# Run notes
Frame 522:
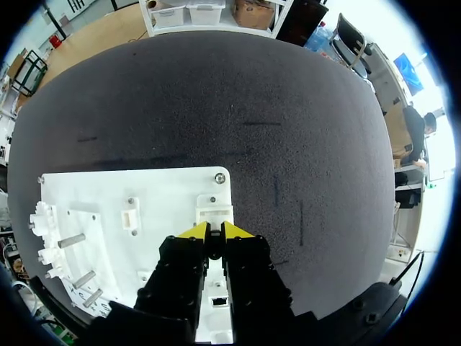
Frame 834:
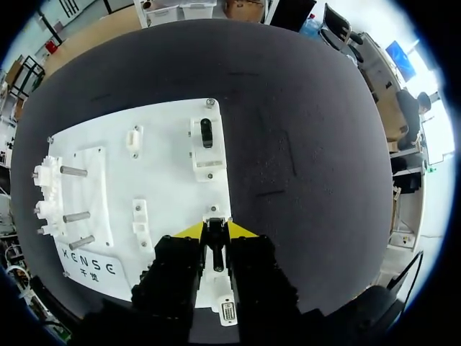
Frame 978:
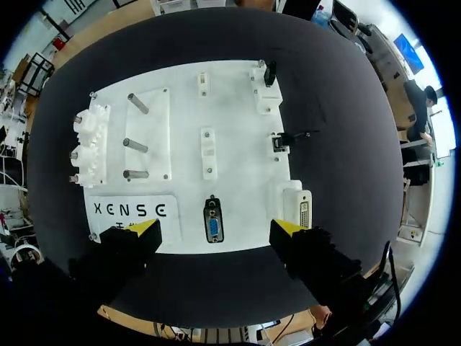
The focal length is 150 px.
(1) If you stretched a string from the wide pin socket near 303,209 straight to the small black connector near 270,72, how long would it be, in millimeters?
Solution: approx. 139 mm
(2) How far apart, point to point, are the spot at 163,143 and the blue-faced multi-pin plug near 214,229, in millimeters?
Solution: approx. 109 mm
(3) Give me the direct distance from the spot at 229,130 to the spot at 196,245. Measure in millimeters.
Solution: approx. 143 mm
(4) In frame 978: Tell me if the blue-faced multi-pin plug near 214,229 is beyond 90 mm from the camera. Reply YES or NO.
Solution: YES
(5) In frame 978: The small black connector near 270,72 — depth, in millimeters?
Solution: approx. 133 mm
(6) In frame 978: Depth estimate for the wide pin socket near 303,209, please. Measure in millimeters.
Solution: approx. 113 mm
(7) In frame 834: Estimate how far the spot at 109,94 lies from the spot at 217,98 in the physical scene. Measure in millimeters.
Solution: approx. 160 mm
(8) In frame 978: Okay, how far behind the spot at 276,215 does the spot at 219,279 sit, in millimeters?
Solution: approx. 23 mm
